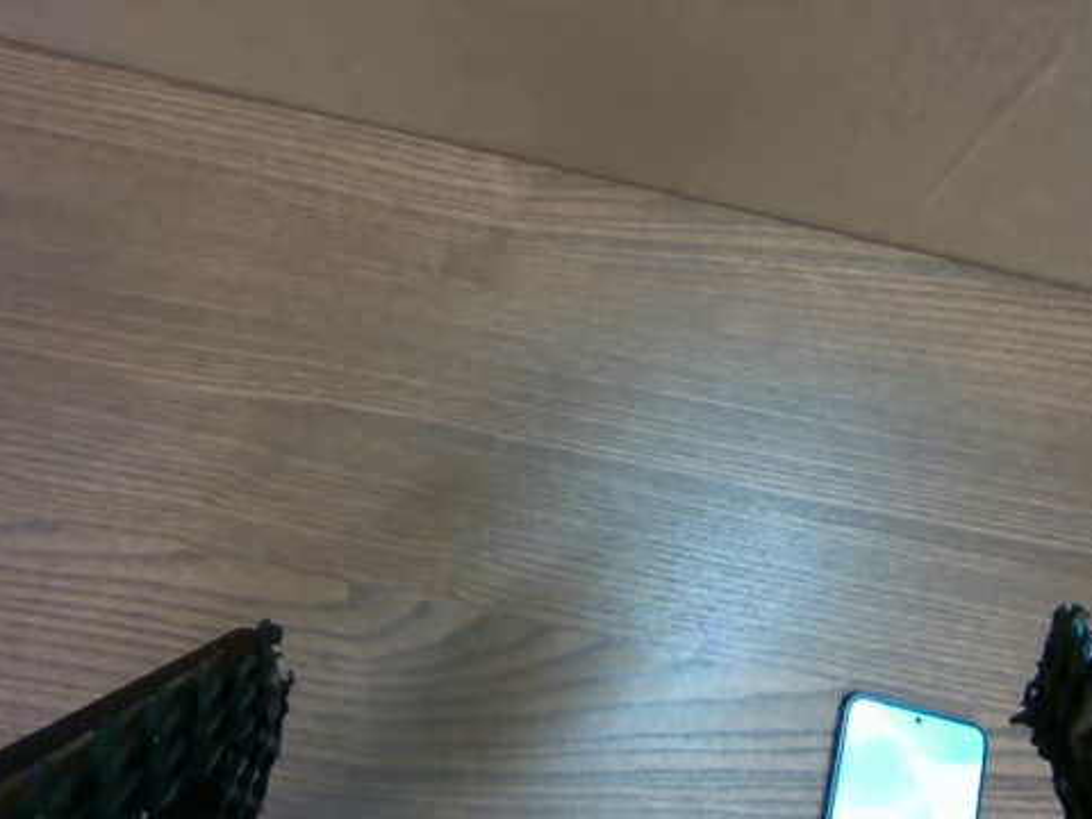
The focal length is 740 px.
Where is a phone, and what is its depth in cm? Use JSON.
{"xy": [911, 758], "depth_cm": 37.1}
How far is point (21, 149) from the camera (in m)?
0.41
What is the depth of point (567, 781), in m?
0.36
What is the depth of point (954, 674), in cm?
39.1
